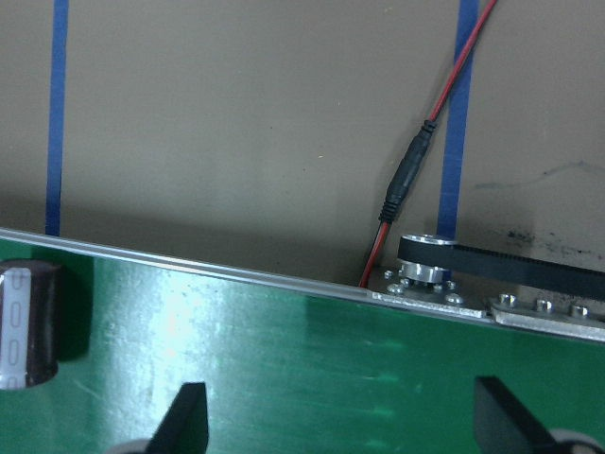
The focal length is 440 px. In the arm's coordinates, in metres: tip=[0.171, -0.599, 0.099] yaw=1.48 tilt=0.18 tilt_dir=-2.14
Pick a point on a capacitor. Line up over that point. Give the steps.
Capacitor: at (24, 326)
Going straight down, the gripper lands at: (344, 361)
Offset right in the image ≈ -0.143 m
Offset up in the image ≈ 0.015 m
Image right, in the arm's axes = (cos(yaw), sin(yaw)) = (cos(1.48), sin(1.48)) = (0.091, 0.996)
Image up, in the arm's axes = (-sin(yaw), cos(yaw)) = (-0.996, 0.091)
Move = offset right · image right + offset up · image up = -0.143 · (0.091, 0.996) + 0.015 · (-0.996, 0.091) = (-0.028, -0.141) m
New position = tip + move = (0.171, -0.599) + (-0.028, -0.141) = (0.143, -0.740) m
Length of the move = √((-0.028)² + (-0.141)²) = 0.144 m
Lined up already (within 0.02 m)? 0.144 ≥ 0.02, so no
